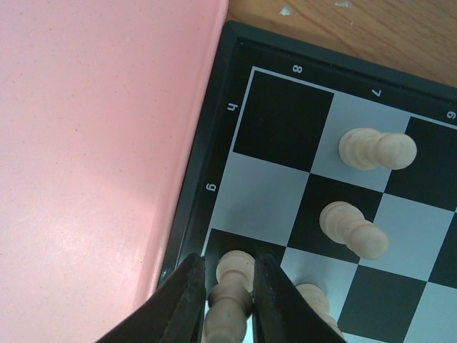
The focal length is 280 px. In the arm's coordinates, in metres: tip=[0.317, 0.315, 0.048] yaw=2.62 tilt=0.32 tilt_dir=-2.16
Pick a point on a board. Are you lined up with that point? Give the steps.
Board: at (284, 96)
Going straight down, the gripper lands at: (231, 270)
Offset right in the image ≈ 0.019 m
Offset up in the image ≈ 0.061 m
Image right, in the arm's axes = (cos(yaw), sin(yaw)) = (cos(2.62), sin(2.62)) = (-0.867, 0.498)
Image up, in the arm's axes = (-sin(yaw), cos(yaw)) = (-0.498, -0.867)
Move = offset right × image right + offset up × image up = 0.019 × (-0.867, 0.498) + 0.061 × (-0.498, -0.867) = (-0.047, -0.043) m
Target = tip + move = (0.317, 0.315) + (-0.047, -0.043) = (0.270, 0.272) m
Length of the move = √((-0.047)² + (-0.043)²) = 0.064 m
Lined up (within 0.02 m)? 0.064 ≥ 0.02, so no
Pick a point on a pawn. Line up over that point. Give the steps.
Pawn: at (367, 149)
Going straight down, the gripper lands at: (231, 270)
Offset right in the image ≈ 0.044 m
Offset up in the image ≈ 0.042 m
Image right, in the arm's axes = (cos(yaw), sin(yaw)) = (cos(2.62), sin(2.62)) = (-0.867, 0.498)
Image up, in the arm's axes = (-sin(yaw), cos(yaw)) = (-0.498, -0.867)
Move = offset right × image right + offset up × image up = 0.044 × (-0.867, 0.498) + 0.042 × (-0.498, -0.867) = (-0.059, -0.015) m
Target = tip + move = (0.317, 0.315) + (-0.059, -0.015) = (0.258, 0.300) m
Length of the move = √((-0.059)² + (-0.015)²) = 0.061 m
Lined up already (within 0.02 m)? 0.061 ≥ 0.02, so no
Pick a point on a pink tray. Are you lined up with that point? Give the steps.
Pink tray: at (103, 78)
Going straight down, the gripper lands at: (231, 270)
Offset right in the image ≈ -0.055 m
Offset up in the image ≈ 0.069 m
Image right, in the arm's axes = (cos(yaw), sin(yaw)) = (cos(2.62), sin(2.62)) = (-0.867, 0.498)
Image up, in the arm's axes = (-sin(yaw), cos(yaw)) = (-0.498, -0.867)
Move = offset right × image right + offset up × image up = -0.055 × (-0.867, 0.498) + 0.069 × (-0.498, -0.867) = (0.013, -0.087) m
Target = tip + move = (0.317, 0.315) + (0.013, -0.087) = (0.330, 0.228) m
Length of the move = √(0.013² + (-0.087)²) = 0.088 m
Lined up (within 0.02 m)? 0.088 ≥ 0.02, so no
